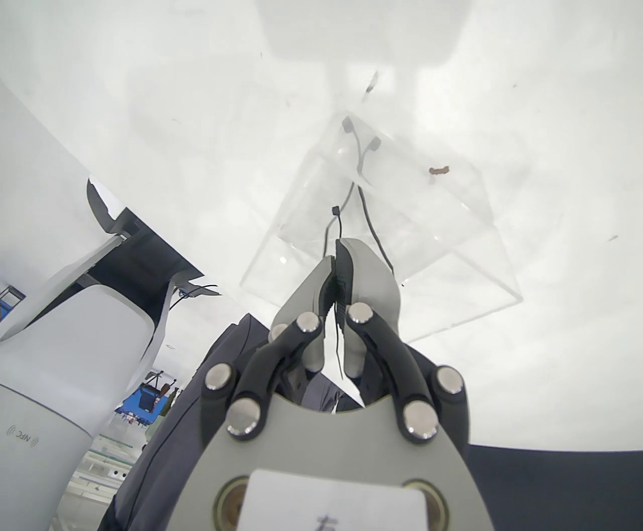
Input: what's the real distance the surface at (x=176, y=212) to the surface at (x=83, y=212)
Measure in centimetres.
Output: about 190 centimetres
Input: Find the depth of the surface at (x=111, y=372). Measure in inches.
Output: about 14 inches
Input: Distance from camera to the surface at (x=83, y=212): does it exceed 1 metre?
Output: yes
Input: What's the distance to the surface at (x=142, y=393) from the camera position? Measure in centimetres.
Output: about 482 centimetres
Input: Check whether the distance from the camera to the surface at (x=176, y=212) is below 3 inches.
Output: no
